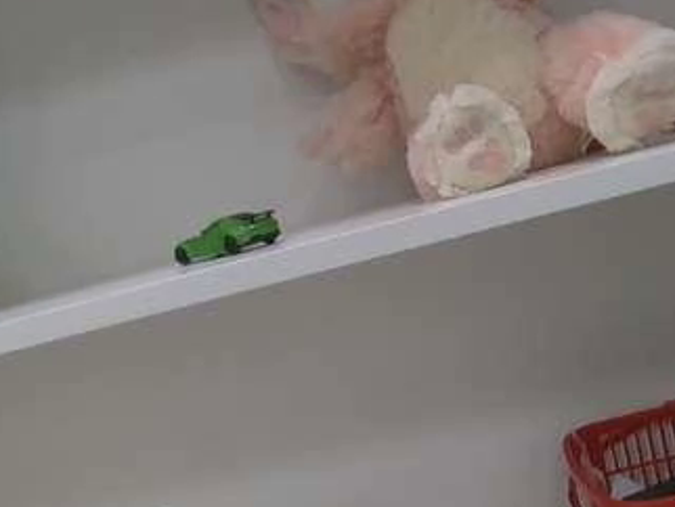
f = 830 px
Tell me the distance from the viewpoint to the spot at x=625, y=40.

That's 501mm.

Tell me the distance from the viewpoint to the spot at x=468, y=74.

That's 570mm.

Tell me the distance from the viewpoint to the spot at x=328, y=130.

That's 614mm.

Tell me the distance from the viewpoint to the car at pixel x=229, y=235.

That's 527mm.

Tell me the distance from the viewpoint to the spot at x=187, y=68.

That's 696mm.

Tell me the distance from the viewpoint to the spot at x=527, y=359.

That's 711mm.

